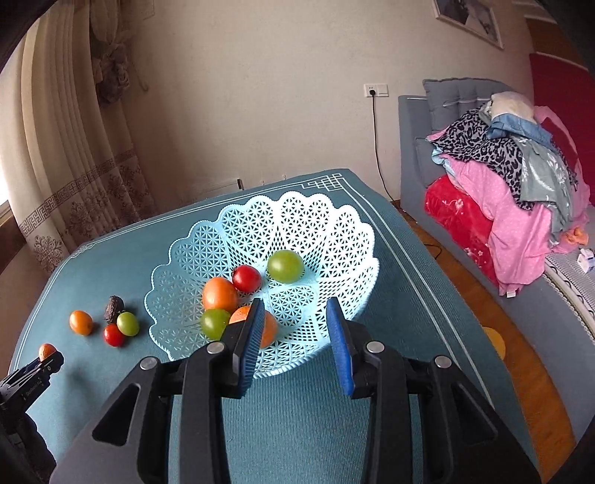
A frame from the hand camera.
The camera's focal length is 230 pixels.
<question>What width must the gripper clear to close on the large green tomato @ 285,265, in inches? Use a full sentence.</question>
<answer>To fit around the large green tomato @ 285,265, the fingers should spread 1.5 in.</answer>
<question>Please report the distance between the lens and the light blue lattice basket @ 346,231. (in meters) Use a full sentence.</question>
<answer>The distance between the lens and the light blue lattice basket @ 346,231 is 0.221 m.</answer>
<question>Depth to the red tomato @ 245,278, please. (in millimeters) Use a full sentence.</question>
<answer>The red tomato @ 245,278 is at a depth of 219 mm.</answer>
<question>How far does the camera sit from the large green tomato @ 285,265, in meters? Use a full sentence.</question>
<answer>From the lens, the large green tomato @ 285,265 is about 0.219 m away.</answer>
